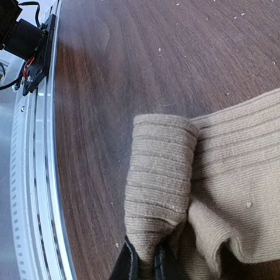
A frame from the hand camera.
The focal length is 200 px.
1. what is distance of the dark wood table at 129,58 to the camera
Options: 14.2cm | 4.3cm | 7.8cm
14.2cm
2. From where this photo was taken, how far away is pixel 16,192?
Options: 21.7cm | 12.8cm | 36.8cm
21.7cm
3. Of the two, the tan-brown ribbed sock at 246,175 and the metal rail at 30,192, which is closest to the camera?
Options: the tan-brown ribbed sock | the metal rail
the tan-brown ribbed sock
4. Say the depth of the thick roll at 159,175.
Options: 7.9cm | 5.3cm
7.9cm
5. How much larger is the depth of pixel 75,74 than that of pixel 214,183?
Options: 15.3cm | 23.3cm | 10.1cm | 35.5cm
10.1cm
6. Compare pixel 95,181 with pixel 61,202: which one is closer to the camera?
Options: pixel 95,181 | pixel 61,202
pixel 95,181
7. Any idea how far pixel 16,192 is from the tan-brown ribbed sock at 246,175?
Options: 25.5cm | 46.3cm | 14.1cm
25.5cm
